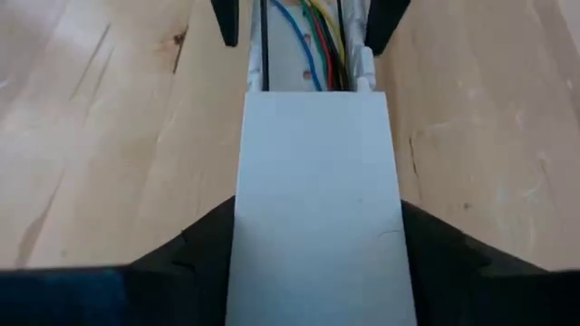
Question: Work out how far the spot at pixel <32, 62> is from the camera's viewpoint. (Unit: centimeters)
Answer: approx. 17.7 centimeters

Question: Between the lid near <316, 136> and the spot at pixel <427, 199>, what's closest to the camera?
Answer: the lid near <316, 136>

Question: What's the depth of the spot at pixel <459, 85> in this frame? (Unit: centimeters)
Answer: approx. 16.4 centimeters

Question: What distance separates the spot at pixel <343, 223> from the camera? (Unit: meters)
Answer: approx. 0.083 meters

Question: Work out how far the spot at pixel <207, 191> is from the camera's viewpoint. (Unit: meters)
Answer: approx. 0.143 meters

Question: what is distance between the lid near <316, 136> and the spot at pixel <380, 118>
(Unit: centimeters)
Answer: approx. 2.2 centimeters

